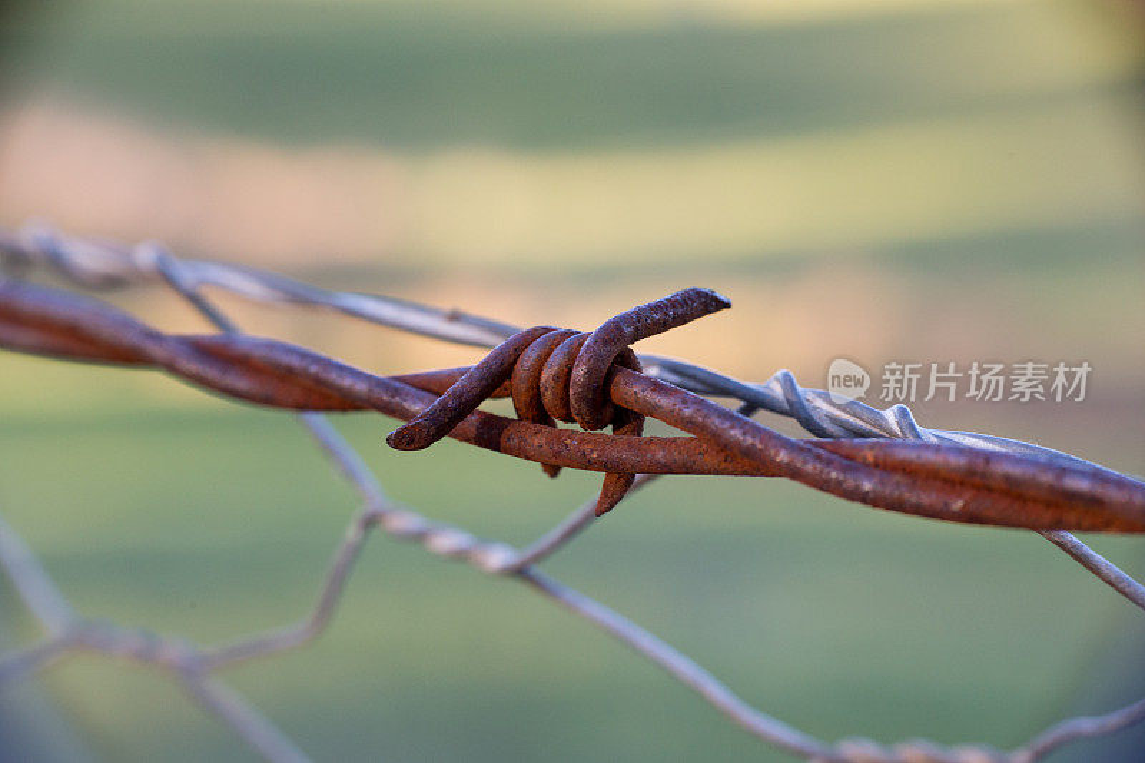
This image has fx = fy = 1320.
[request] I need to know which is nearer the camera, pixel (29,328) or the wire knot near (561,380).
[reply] The wire knot near (561,380) is the nearer one.
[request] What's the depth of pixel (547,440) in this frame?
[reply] Somewhere near 0.093 metres.
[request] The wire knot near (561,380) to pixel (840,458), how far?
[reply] Around 0.019 metres.
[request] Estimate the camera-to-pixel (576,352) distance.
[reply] Close to 0.090 metres.
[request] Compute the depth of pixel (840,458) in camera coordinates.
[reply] 0.087 metres, roughly.
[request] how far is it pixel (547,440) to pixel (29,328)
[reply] 0.068 metres or so.
